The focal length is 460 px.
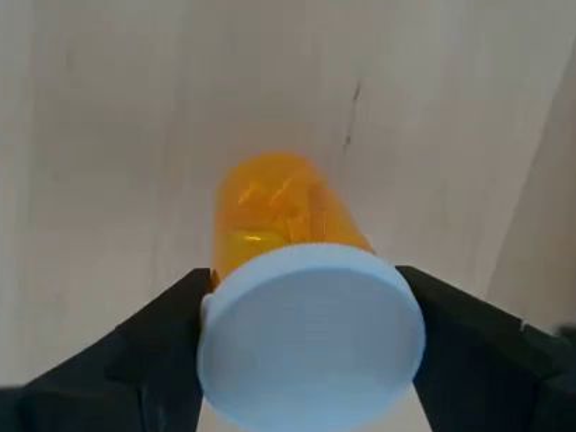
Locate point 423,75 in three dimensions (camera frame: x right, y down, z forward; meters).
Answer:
(0.048, -0.050, 0.165)

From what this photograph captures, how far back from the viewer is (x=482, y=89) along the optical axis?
0.552ft

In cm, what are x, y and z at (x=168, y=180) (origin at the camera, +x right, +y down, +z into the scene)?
(-4.4, -1.3, 16.6)

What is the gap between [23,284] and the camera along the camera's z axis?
0.171 meters

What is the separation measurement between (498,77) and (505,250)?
6.8 cm

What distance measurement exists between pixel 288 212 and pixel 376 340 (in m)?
0.045

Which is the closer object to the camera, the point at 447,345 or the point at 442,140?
the point at 447,345

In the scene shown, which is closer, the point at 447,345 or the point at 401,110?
the point at 447,345

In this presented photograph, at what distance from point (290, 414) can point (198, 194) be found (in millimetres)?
100

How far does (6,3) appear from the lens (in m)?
0.144

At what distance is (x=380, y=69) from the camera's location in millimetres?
163

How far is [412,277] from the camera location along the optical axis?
0.324 ft

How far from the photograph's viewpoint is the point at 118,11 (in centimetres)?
14.8

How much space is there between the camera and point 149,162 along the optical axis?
16.3 cm

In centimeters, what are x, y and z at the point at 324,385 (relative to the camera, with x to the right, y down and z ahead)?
(0.7, 3.1, 8.4)

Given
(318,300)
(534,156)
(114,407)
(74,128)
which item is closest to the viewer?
(114,407)

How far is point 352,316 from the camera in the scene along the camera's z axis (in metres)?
0.080

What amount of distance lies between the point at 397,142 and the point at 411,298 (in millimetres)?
98

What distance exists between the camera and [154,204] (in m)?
0.168

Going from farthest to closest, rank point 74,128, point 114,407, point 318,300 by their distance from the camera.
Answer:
1. point 74,128
2. point 318,300
3. point 114,407

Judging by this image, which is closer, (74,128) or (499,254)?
(74,128)
